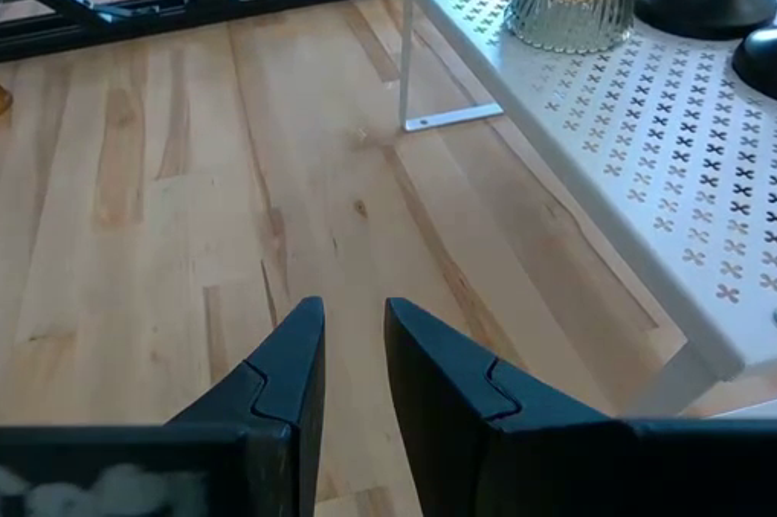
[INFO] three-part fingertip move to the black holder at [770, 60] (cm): right by 20.3; up by 5.4; forward by 15.3
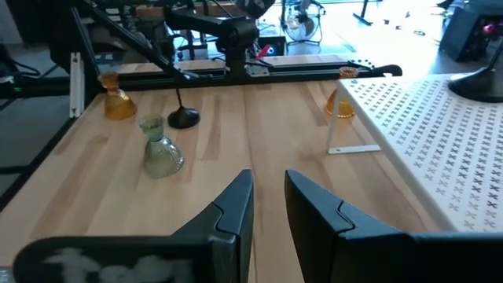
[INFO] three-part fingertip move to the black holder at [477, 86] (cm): right by 27.9; up by 0.7; forward by 23.1
